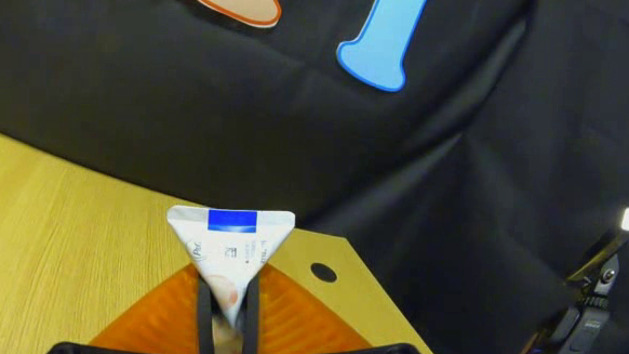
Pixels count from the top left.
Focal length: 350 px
The toothpaste near (x=230, y=254) and point (x=411, y=202): which of them is farther from the lens?
point (x=411, y=202)
How much greater is the camera distance to point (x=317, y=57) than to point (x=84, y=184)? Answer in metres.
0.078 meters
the depth at point (x=106, y=40)? Answer in metres.
0.347 meters
Quick one: depth of point (x=259, y=23)? Answer in metres.
0.426 meters
At what distance from the camera does point (x=117, y=187) appear? Answer in metres.
0.461 meters
dist point (x=117, y=187) to point (x=158, y=93)? Answer in metres.
0.178 meters
Let me know the depth of point (x=158, y=93). Answer in metres.
0.422 meters
